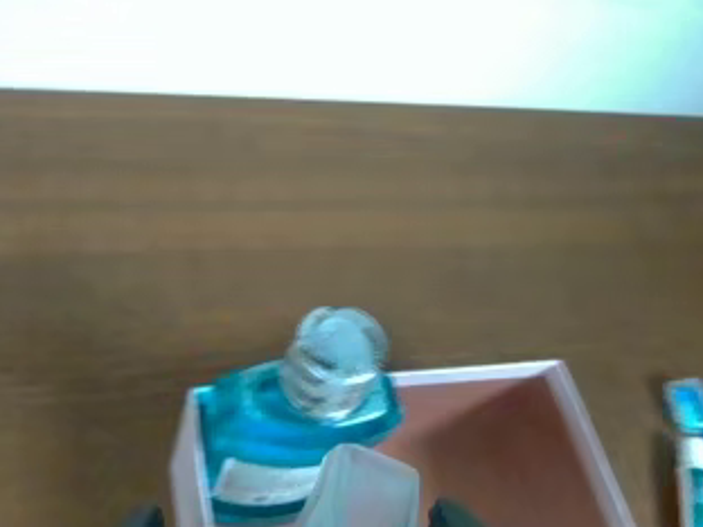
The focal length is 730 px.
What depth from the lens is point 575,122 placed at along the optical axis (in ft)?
2.223

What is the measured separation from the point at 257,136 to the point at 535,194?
0.227 m

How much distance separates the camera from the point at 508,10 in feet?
1.877

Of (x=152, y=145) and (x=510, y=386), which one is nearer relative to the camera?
(x=510, y=386)

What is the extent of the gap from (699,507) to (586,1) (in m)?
0.377

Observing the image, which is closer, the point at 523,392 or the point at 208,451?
the point at 208,451

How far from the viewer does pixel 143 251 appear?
46.4cm

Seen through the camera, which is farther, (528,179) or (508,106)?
(508,106)

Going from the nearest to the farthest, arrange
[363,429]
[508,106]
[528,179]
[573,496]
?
[363,429] → [573,496] → [528,179] → [508,106]

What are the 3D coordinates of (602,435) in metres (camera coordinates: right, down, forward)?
(0.161, 0.111, 0.480)

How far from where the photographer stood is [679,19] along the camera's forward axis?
625mm

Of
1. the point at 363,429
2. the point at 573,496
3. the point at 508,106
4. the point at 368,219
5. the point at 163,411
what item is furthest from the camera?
the point at 508,106

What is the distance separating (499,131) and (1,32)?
398 mm

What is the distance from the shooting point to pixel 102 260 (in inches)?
17.73

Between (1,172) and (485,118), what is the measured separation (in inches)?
15.52

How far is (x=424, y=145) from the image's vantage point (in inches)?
23.69

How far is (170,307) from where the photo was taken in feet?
1.457

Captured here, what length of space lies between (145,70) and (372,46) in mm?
173

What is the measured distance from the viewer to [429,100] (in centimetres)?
63.0

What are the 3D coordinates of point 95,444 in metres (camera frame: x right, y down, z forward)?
(-0.137, 0.097, 0.381)

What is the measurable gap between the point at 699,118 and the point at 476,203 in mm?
307

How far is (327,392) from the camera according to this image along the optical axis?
0.812ft

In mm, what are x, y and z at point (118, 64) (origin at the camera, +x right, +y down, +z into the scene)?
(-169, -144, 522)
